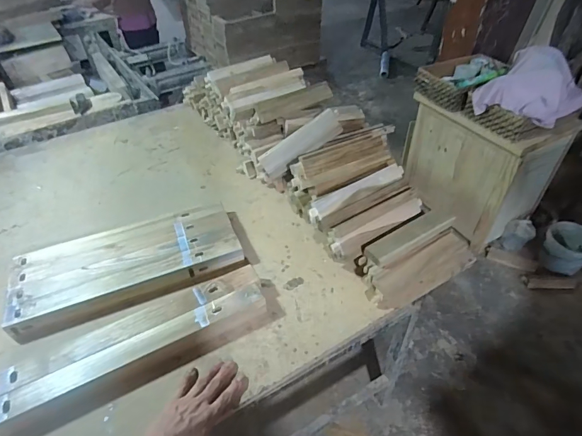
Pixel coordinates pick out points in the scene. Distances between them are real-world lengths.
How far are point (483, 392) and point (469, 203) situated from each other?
857mm

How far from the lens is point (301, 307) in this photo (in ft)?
2.41

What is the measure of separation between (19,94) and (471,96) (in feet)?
6.11

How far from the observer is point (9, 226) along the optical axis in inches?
35.98

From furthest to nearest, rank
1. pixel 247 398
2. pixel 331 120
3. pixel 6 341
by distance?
pixel 331 120, pixel 6 341, pixel 247 398

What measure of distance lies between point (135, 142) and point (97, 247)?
1.585 ft

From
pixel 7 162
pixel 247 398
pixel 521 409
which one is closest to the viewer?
pixel 247 398

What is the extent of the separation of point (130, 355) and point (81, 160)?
0.71 meters

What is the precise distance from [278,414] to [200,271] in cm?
81.8

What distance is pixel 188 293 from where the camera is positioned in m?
0.71

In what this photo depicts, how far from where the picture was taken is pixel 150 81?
5.045ft

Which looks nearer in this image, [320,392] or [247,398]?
[247,398]

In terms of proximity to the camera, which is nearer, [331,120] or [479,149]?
[331,120]

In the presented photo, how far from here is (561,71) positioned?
148.6 cm

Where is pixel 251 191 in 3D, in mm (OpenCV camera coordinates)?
(-106, -71, 993)

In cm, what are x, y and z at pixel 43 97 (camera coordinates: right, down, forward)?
(-103.7, -50.5, 156.7)

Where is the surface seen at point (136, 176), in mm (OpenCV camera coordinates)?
(-431, -117, 1045)

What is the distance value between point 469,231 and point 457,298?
1.217ft

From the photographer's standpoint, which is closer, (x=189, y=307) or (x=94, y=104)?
(x=189, y=307)

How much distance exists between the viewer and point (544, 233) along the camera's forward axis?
1.78 metres

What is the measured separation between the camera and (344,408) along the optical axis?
1163mm

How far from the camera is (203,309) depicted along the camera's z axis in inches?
26.79

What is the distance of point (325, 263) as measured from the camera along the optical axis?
0.81m
